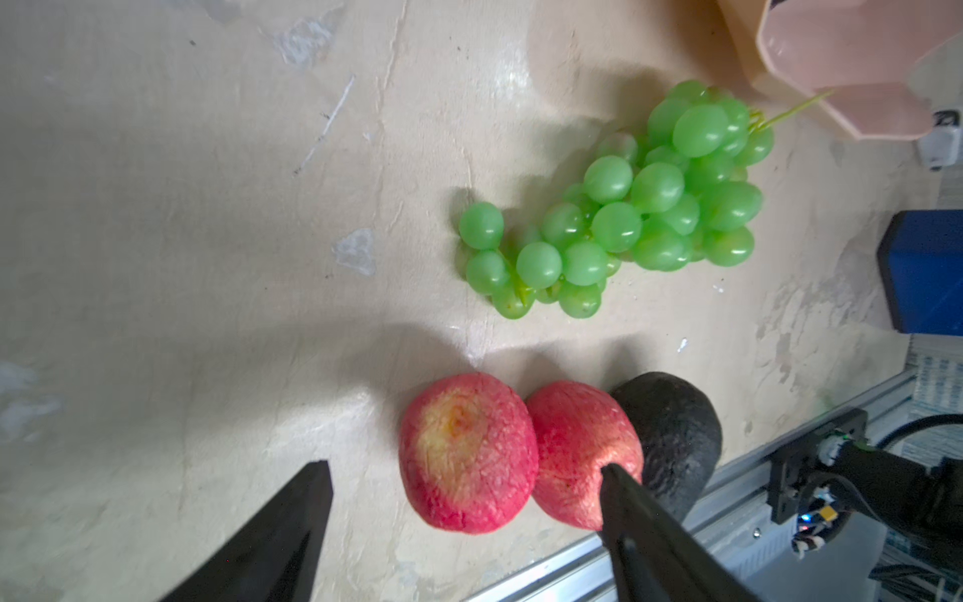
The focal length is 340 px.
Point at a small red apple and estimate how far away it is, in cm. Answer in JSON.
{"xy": [466, 452], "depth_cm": 11.3}
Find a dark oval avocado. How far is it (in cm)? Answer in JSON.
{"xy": [670, 412], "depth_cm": 17.0}
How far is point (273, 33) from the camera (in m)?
0.113
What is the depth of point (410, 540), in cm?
16.2
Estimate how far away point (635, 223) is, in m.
0.131
